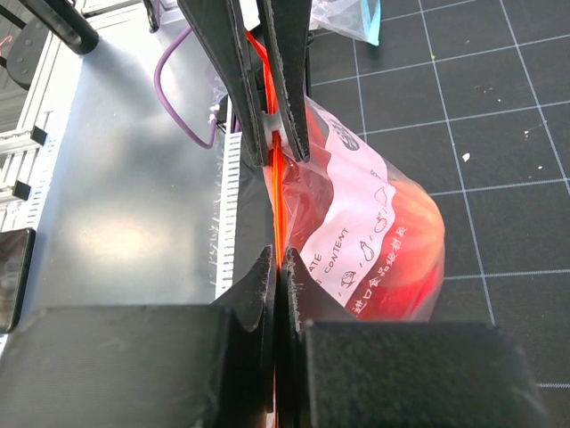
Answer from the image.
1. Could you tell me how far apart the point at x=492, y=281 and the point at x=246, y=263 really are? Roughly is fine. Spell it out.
Twenty-nine centimetres.
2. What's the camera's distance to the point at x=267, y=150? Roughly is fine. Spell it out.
Fourteen centimetres.
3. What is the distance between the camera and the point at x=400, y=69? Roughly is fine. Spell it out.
Fifty-one centimetres.
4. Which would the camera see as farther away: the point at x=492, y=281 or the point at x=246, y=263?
The point at x=246, y=263.
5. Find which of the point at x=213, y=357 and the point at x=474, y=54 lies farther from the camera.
The point at x=474, y=54.
